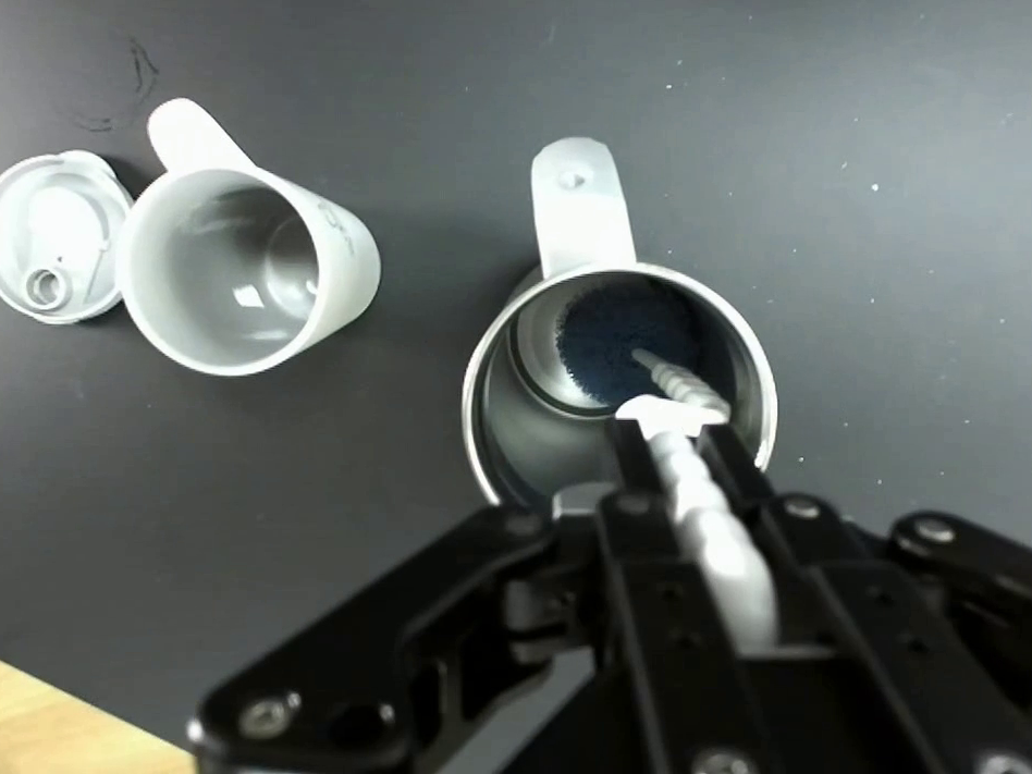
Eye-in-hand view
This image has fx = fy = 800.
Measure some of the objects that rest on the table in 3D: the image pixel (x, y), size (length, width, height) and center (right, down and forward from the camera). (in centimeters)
white mug: [226, 265], [10.9, 8.3, 12.8], [-11.2, -6.9, 38.0] cm

